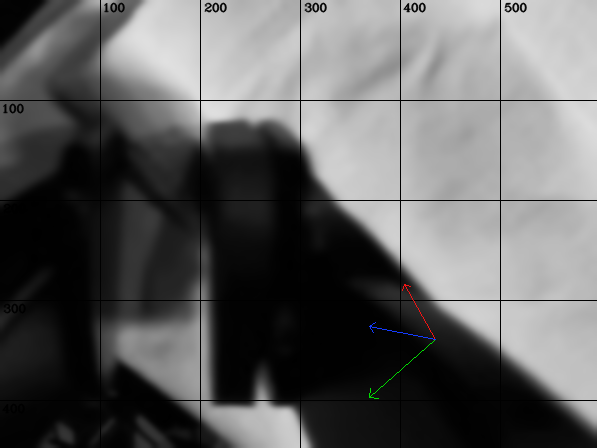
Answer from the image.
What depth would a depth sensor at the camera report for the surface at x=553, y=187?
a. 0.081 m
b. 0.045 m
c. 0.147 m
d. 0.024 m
c. 0.147 m
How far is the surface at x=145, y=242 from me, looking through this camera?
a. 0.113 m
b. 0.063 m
a. 0.113 m
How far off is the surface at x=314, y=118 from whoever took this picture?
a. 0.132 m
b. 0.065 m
a. 0.132 m
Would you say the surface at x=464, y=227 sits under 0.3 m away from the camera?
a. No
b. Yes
b. Yes
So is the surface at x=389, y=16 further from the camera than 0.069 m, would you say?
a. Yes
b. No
a. Yes
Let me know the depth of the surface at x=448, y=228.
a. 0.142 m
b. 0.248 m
a. 0.142 m
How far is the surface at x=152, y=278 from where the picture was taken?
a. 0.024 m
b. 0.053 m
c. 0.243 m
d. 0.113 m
d. 0.113 m
